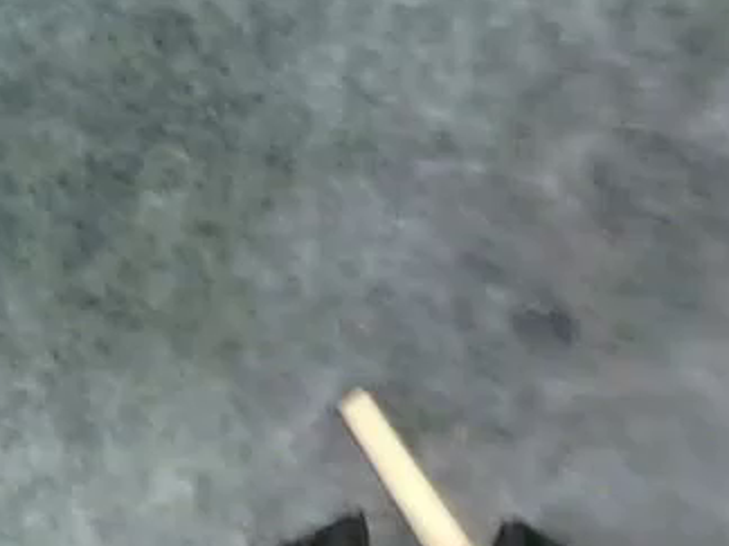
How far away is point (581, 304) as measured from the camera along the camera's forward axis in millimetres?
146

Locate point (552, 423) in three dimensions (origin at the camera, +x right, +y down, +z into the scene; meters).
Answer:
(0.028, 0.022, 0.147)

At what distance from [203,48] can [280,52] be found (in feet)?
0.033

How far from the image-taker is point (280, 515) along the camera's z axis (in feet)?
0.476

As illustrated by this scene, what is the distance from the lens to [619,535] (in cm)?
15.0

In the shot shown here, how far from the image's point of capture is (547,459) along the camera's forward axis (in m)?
0.147

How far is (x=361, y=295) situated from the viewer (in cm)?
14.3

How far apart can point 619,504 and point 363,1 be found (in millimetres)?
82

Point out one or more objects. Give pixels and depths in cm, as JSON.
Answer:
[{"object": "loose chopstick", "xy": [415, 488], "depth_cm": 14.6}]

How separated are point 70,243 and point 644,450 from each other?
0.087 metres

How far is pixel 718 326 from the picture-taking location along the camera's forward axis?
0.484 ft

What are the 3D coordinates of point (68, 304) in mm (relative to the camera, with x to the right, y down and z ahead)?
(-40, 4, 139)

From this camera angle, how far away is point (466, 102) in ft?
0.465

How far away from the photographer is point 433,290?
144 millimetres
